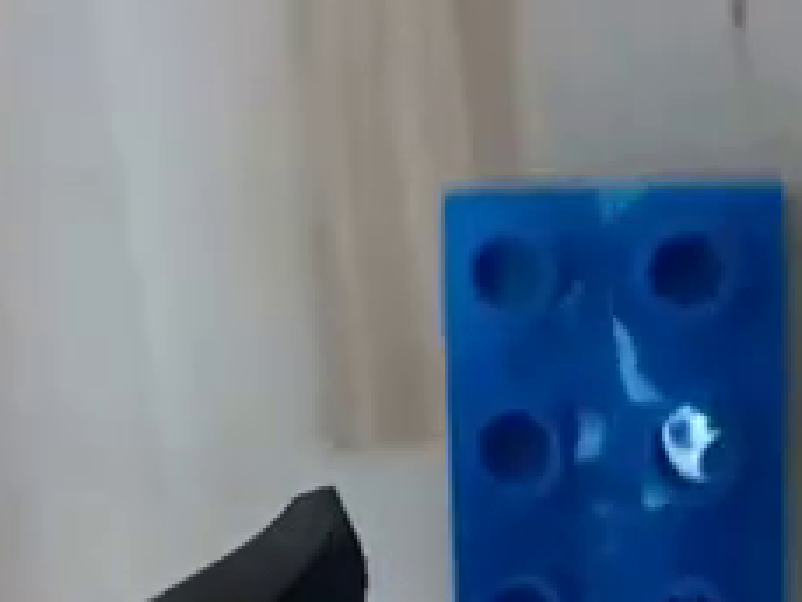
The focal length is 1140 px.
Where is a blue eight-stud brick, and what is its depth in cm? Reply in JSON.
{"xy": [618, 512], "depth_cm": 10.9}
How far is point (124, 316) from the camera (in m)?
0.138
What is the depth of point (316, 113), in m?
0.130
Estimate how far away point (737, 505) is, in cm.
10.7
